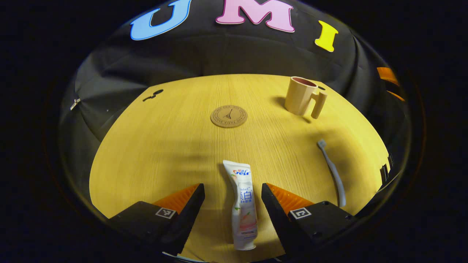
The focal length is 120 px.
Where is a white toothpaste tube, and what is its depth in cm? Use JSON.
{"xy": [242, 218], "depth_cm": 11.7}
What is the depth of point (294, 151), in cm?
20.9
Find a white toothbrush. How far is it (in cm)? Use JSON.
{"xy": [320, 143], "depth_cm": 21.7}
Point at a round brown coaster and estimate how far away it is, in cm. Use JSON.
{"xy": [229, 114], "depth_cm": 28.6}
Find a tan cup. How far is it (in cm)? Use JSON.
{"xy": [301, 93], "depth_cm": 23.7}
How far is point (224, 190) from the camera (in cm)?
16.3
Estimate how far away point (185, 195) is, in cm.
10.7
